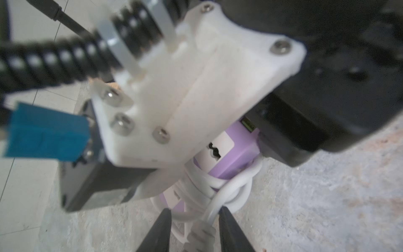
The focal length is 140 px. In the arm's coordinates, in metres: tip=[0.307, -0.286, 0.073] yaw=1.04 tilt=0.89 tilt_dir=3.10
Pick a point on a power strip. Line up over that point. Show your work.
Power strip: pixel (238, 153)
Where the gripper would land: (201, 209)
Gap right in the picture ≈ 0.029 m
Gap up in the picture ≈ 0.036 m
Picture right, in the arm's axes = (cos(yaw), sin(yaw)) = (cos(1.04), sin(1.04)) = (0.506, 0.862)
Picture up, in the arm's axes = (-sin(yaw), cos(yaw)) = (-0.862, 0.506)
Move = gap right × picture right + gap up × picture up = 0.029 × (0.506, 0.862) + 0.036 × (-0.862, 0.506) = (-0.016, 0.043) m
Target = tip + move = (0.307, -0.286) + (-0.016, 0.043) = (0.291, -0.243) m
Distance to move = √((-0.016)² + 0.043²) = 0.046 m
Lined up before moving (within 0.02 m)? 0.046 ≥ 0.02, so no
